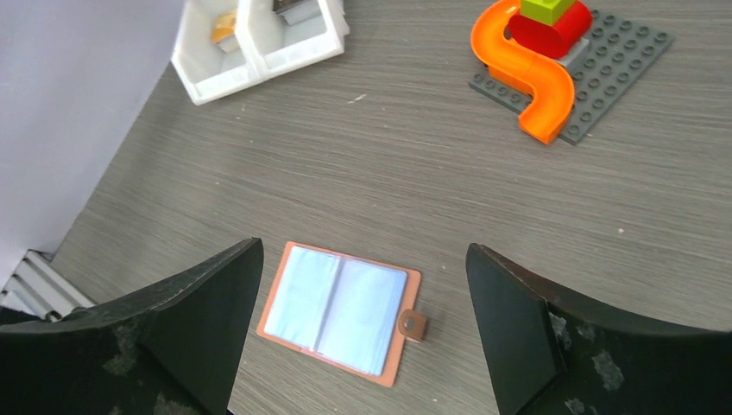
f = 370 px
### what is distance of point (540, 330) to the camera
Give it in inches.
approximately 3.4 in

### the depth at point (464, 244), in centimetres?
approximately 34.5 cm

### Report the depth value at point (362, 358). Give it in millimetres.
approximately 333 mm

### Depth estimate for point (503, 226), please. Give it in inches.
approximately 13.2 in

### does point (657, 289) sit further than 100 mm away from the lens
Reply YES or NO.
YES

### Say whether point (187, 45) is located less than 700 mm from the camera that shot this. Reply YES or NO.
YES

